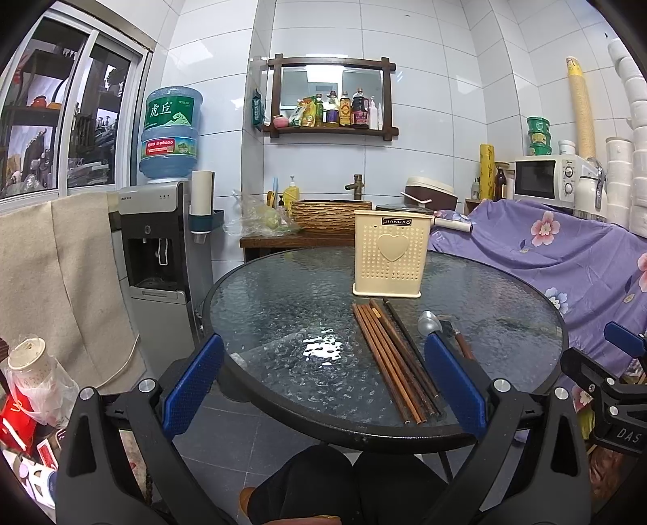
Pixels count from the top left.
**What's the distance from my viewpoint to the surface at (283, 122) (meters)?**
approximately 1.198m

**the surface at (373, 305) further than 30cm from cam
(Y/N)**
Y

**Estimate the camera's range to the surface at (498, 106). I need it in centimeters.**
approximately 107.5cm

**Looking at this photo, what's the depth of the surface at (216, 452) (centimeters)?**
approximately 67.2cm

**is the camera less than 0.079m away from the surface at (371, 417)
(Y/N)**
N

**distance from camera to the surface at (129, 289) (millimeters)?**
approximately 815mm

